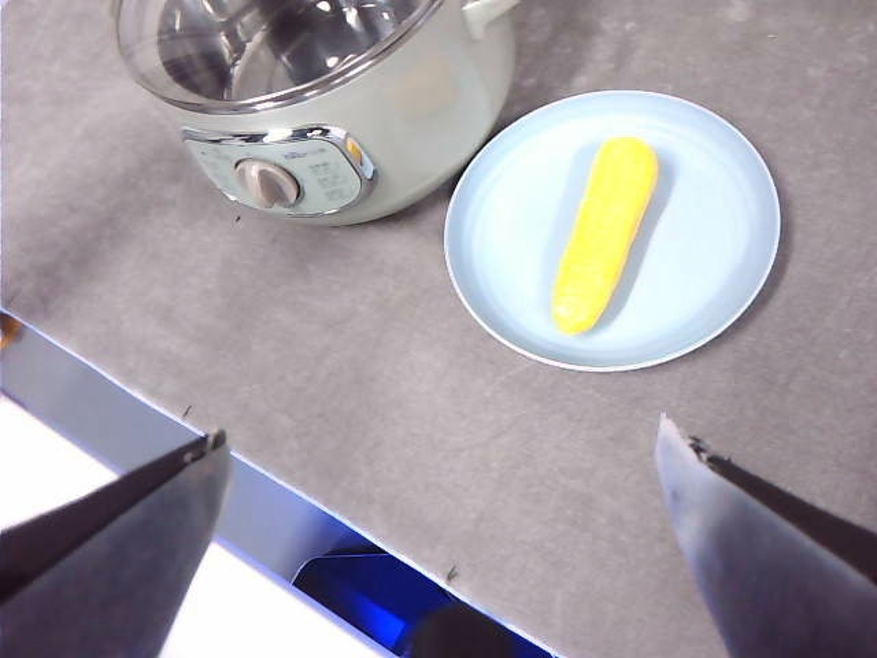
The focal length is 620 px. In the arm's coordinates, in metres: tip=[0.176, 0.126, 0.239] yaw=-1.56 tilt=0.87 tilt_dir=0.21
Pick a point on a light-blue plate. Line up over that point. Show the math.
Light-blue plate: at (492, 233)
Spot straight below the gripper: (542, 566)
Error right in the picture ≈ -0.021 m
Error up in the picture ≈ 0.210 m
Picture right, in the arm's axes = (cos(yaw), sin(yaw)) = (cos(-1.56), sin(-1.56)) = (0.011, -1.000)
Picture up, in the arm's axes = (-sin(yaw), cos(yaw)) = (1.000, 0.011)
Move = error right × picture right + error up × picture up = -0.021 × (0.011, -1.000) + 0.210 × (1.000, 0.011) = (0.210, 0.023) m
Target = tip + move = (0.176, 0.126) + (0.210, 0.023) = (0.386, 0.149) m
Distance to move = √(0.210² + 0.023²) = 0.211 m
Already lined up (within 0.02 m)? 0.211 ≥ 0.02, so no
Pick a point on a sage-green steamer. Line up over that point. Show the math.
Sage-green steamer: at (413, 96)
Spot straight below the gripper: (542, 566)
Error right in the picture ≈ -0.051 m
Error up in the picture ≈ 0.246 m
Picture right, in the arm's axes = (cos(yaw), sin(yaw)) = (cos(-1.56), sin(-1.56)) = (0.011, -1.000)
Picture up, in the arm's axes = (-sin(yaw), cos(yaw)) = (1.000, 0.011)
Move = error right × picture right + error up × picture up = -0.051 × (0.011, -1.000) + 0.246 × (1.000, 0.011) = (0.245, 0.054) m
Target = tip + move = (0.176, 0.126) + (0.245, 0.054) = (0.421, 0.180) m
Distance to move = √(0.245² + 0.054²) = 0.251 m
Already lined up (within 0.02 m)? 0.251 ≥ 0.02, so no
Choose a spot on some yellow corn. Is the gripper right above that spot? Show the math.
Yellow corn: at (604, 230)
Spot straight below the gripper: (542, 566)
Error right in the picture ≈ 0.051 m
Error up in the picture ≈ 0.178 m
Picture right, in the arm's axes = (cos(yaw), sin(yaw)) = (cos(-1.56), sin(-1.56)) = (0.011, -1.000)
Picture up, in the arm's axes = (-sin(yaw), cos(yaw)) = (1.000, 0.011)
Move = error right × picture right + error up × picture up = 0.051 × (0.011, -1.000) + 0.178 × (1.000, 0.011) = (0.179, -0.049) m
Target = tip + move = (0.176, 0.126) + (0.179, -0.049) = (0.355, 0.077) m
Distance to move = √(0.179² + (-0.049)²) = 0.186 m
Lined up (within 0.02 m)? 0.186 ≥ 0.02, so no
